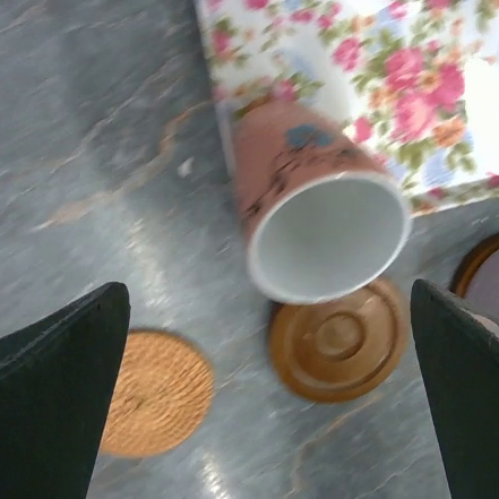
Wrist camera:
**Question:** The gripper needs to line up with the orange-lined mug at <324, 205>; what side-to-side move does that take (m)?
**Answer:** Right: 0.029 meters.

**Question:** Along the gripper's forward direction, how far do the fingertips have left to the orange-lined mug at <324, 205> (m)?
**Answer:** 0.094 meters.

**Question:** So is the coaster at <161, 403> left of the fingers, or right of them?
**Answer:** Left.

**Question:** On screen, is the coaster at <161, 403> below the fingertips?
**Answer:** Yes.

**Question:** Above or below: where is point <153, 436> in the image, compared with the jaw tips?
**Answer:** Below.

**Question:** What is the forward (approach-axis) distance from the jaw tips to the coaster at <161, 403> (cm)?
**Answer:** 4.5 centimeters.

